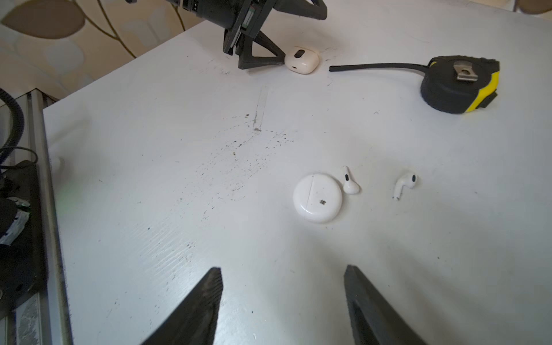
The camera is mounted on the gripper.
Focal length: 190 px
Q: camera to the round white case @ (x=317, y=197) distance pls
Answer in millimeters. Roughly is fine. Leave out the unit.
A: 190
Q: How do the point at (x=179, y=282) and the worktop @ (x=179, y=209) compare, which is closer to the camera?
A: point at (x=179, y=282)
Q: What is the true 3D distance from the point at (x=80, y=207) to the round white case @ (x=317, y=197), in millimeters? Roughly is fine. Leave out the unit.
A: 298
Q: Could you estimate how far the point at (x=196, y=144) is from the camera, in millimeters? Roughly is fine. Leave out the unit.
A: 272
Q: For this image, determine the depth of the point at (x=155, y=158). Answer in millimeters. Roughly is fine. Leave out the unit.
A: 269
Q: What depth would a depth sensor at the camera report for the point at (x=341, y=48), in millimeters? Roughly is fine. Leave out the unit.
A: 331
